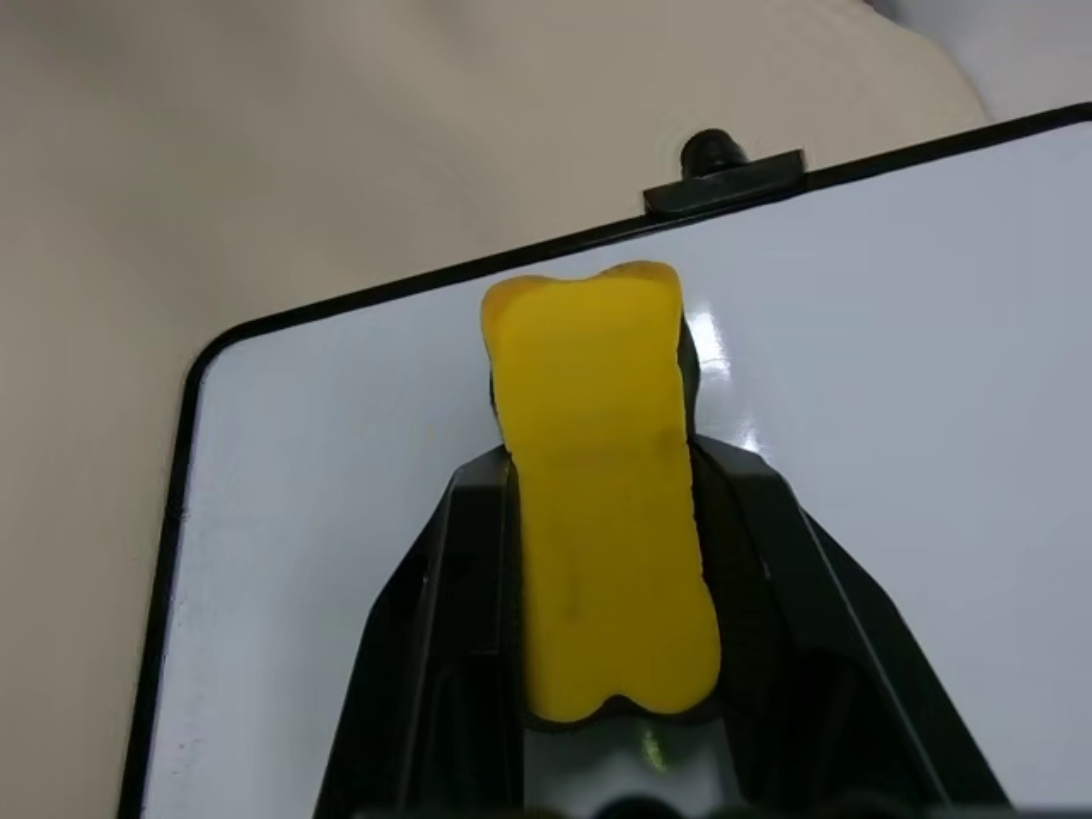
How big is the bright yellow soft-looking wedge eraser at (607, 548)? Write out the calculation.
Actual size ≈ 5.6 cm
Edge pixels: (578, 283), (624, 696)
Size in pixels = √((624 − 578)² + (696 − 283)²) = 416 px
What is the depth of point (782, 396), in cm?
11.2
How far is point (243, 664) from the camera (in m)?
0.11
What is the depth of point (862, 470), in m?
0.10
